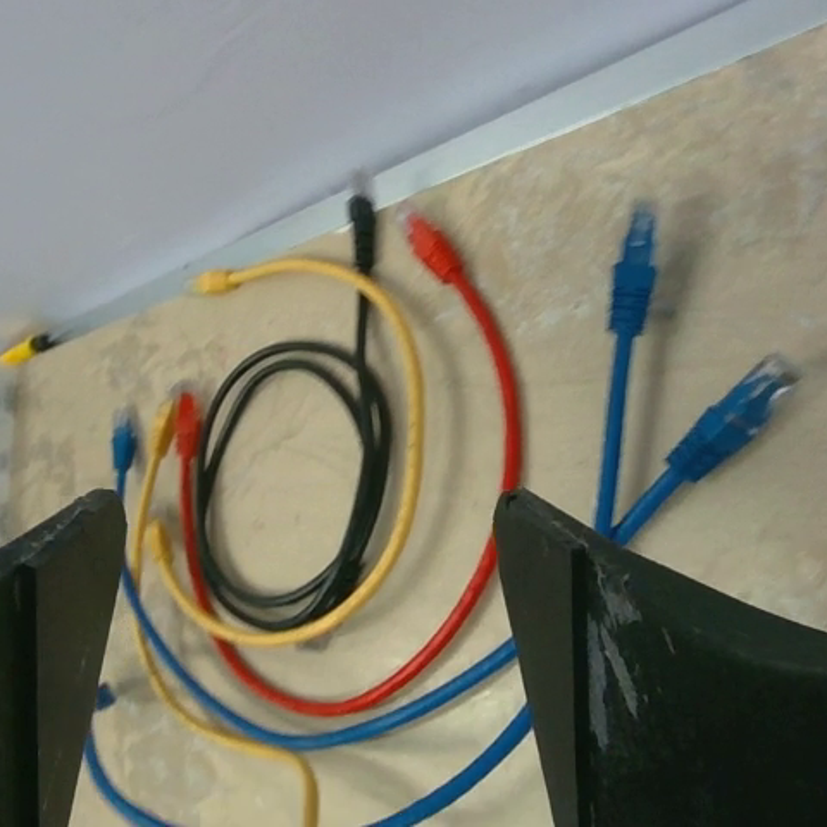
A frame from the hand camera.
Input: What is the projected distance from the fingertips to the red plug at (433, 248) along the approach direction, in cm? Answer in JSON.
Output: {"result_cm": 17.9}
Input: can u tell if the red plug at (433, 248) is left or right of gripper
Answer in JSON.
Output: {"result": "right"}
